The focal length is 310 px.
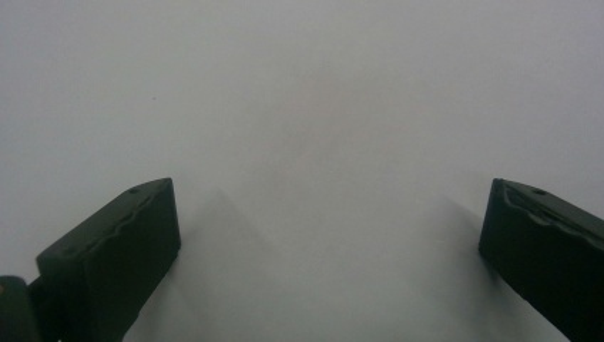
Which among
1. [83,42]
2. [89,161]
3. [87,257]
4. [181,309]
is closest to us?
[87,257]

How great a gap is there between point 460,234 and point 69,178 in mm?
129

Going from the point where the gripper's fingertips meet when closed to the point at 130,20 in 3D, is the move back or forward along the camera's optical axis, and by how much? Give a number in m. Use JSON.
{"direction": "forward", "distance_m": 0.026}

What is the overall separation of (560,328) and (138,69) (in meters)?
0.15

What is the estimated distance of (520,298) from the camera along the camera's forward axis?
0.08 metres

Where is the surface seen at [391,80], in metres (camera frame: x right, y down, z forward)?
(0.036, -0.036, 0.124)

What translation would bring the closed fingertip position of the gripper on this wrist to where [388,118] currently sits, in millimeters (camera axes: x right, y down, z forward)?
(24, -26, 3)

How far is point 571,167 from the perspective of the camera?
0.348 feet

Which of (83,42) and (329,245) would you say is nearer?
(329,245)

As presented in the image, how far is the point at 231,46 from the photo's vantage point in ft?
0.43

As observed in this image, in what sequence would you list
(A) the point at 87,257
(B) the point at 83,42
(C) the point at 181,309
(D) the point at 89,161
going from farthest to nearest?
(B) the point at 83,42 → (D) the point at 89,161 → (C) the point at 181,309 → (A) the point at 87,257

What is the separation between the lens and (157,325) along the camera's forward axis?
8.3 cm

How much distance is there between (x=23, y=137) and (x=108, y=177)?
3.9 centimetres

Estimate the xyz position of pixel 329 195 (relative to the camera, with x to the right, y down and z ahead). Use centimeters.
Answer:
(0.9, 0.8, 10.2)

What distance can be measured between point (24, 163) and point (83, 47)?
0.182 feet

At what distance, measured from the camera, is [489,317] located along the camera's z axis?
0.280ft

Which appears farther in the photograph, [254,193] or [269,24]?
[269,24]

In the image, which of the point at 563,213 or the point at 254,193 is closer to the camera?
the point at 563,213

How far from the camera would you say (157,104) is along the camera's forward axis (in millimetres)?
118

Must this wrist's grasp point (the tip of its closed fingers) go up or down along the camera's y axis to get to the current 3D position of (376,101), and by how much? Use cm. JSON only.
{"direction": "up", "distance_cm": 3.3}

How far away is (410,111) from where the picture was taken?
117mm

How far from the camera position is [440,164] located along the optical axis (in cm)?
10.7

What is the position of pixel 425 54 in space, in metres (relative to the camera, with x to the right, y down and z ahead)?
(0.052, -0.049, 0.131)

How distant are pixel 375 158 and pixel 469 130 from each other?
0.04m

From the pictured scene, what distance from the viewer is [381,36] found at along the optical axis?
0.14 metres

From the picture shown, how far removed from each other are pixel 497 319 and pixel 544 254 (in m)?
0.03

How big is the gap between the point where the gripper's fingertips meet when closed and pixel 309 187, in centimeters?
1.1
